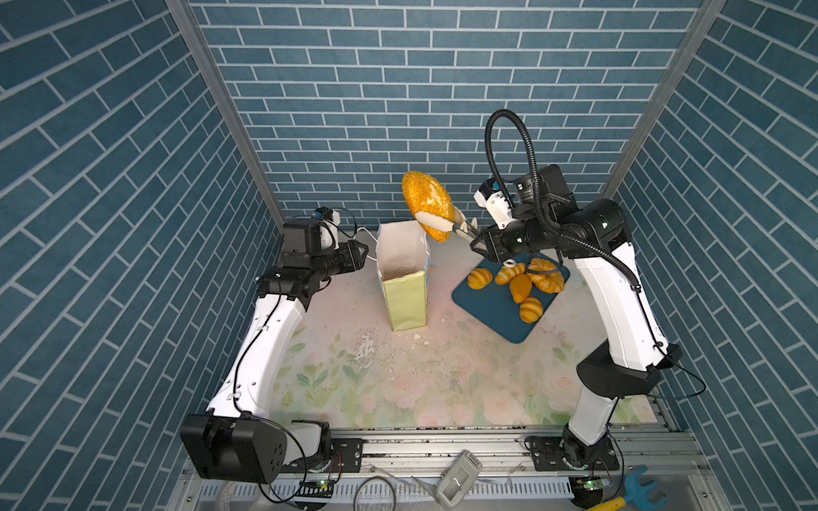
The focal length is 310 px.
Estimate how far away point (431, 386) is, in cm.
86.6
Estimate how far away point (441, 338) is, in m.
0.962
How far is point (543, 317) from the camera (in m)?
0.996
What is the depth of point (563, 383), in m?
0.871
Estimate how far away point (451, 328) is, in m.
0.983
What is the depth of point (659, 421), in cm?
81.6
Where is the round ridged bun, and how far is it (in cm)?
(479, 279), 104.8 cm
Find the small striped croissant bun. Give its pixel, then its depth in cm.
(531, 308), 97.8 cm
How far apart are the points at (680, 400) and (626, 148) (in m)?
0.751
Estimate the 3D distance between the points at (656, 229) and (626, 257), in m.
0.628
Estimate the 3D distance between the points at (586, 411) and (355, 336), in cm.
64.0
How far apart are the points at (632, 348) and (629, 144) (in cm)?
82.6
